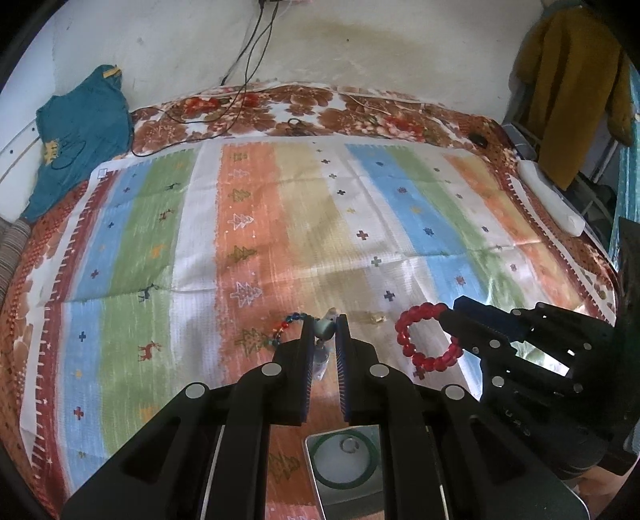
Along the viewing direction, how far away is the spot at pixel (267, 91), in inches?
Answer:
I'd say 26.8 in.
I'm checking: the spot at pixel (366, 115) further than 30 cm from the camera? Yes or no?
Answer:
yes
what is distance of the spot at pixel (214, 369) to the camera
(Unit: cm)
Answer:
I'd estimate 23.9 cm.
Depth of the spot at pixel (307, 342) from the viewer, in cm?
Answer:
That's 9.7 cm.
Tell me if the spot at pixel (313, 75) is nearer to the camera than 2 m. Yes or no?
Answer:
yes
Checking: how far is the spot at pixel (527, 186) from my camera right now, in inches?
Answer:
I'd estimate 27.9 in.
